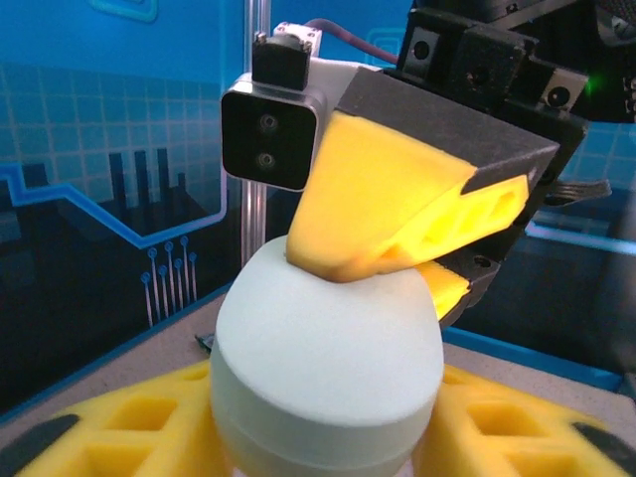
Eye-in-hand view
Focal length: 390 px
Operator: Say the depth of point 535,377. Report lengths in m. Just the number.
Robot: 0.601
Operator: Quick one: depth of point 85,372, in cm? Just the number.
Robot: 56.7
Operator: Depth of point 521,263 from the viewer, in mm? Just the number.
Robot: 656
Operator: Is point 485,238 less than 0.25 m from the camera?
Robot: yes
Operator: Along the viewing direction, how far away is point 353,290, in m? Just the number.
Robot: 0.076
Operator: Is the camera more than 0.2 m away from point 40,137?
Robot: yes
